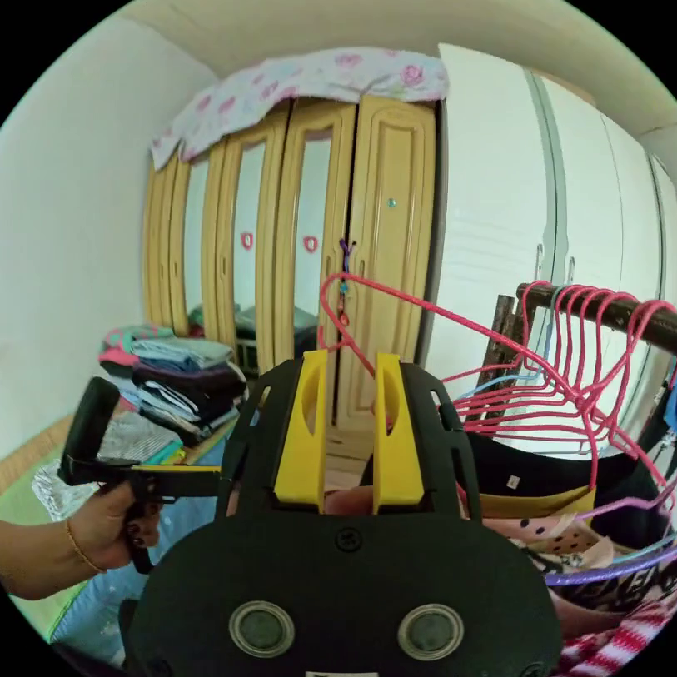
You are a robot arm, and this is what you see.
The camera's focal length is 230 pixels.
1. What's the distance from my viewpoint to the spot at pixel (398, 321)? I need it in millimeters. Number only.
1711
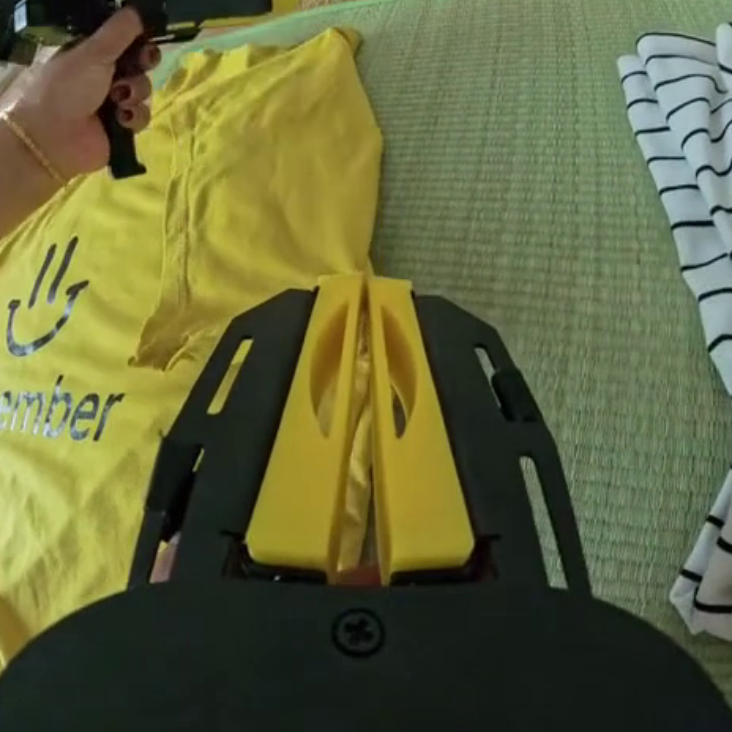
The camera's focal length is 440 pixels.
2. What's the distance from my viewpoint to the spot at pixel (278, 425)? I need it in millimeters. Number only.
80
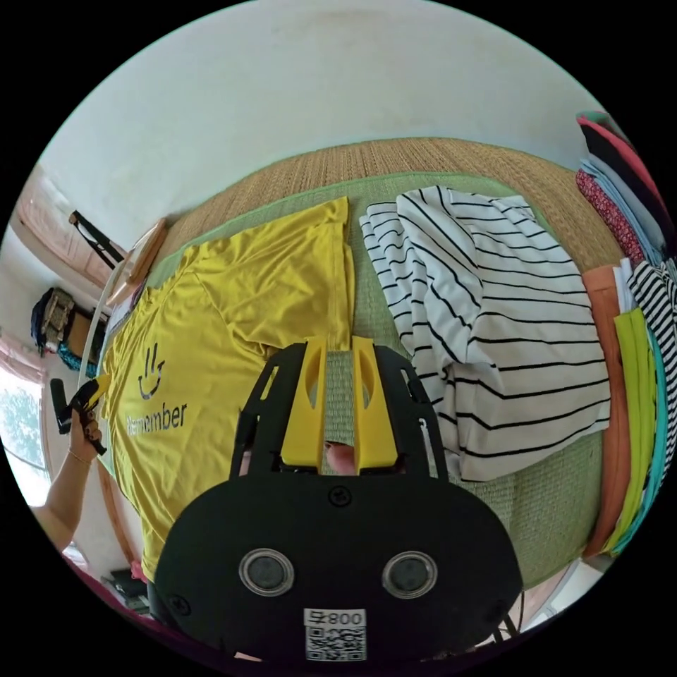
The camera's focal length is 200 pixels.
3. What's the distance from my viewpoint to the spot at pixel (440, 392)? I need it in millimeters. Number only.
135
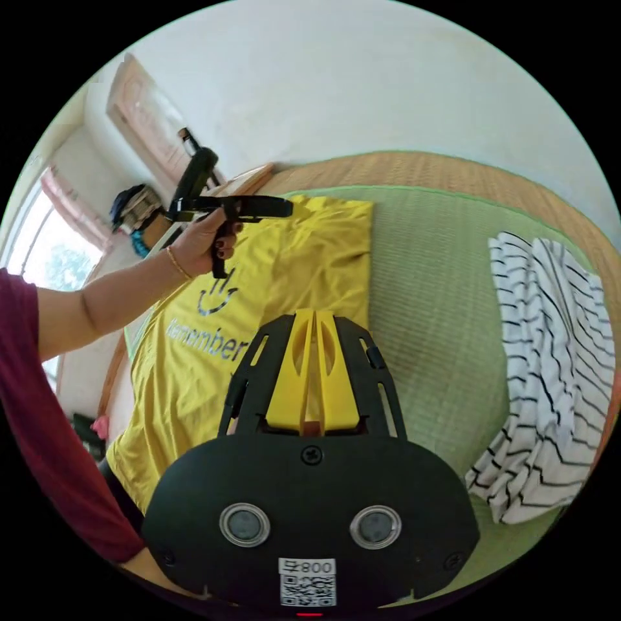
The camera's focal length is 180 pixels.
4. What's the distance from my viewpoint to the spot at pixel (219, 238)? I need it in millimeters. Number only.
212
